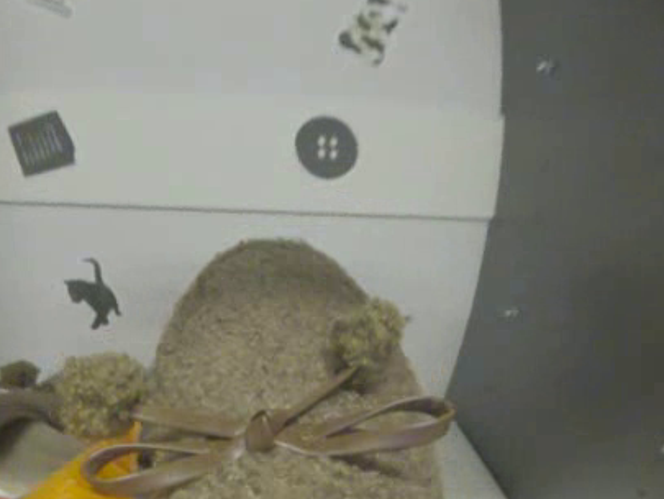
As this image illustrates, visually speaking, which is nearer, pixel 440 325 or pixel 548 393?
pixel 548 393

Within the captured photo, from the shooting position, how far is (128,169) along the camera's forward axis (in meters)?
0.292

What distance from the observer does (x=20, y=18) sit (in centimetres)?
24.9

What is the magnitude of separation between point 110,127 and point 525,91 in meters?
0.258

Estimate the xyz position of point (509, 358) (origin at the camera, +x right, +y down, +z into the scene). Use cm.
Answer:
(11.8, 7.8, 31.9)

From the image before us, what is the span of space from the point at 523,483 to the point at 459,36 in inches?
12.36

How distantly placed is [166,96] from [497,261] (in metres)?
0.243

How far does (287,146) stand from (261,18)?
0.090 meters

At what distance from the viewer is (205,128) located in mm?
296

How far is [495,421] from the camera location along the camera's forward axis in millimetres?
320

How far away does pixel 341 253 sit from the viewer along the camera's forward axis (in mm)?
336

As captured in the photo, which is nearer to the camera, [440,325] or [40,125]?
[40,125]

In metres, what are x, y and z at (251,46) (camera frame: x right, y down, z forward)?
(-0.041, -0.136, 0.289)

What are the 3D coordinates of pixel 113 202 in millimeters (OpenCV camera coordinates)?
(-129, -32, 295)

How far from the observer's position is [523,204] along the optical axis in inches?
12.41

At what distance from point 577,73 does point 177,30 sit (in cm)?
23.2

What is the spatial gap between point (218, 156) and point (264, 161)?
2.8 centimetres

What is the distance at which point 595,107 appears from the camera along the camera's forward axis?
24.0cm

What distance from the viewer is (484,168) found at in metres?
0.342

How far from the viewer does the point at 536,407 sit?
28.1cm

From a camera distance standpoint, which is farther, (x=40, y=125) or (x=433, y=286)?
(x=433, y=286)
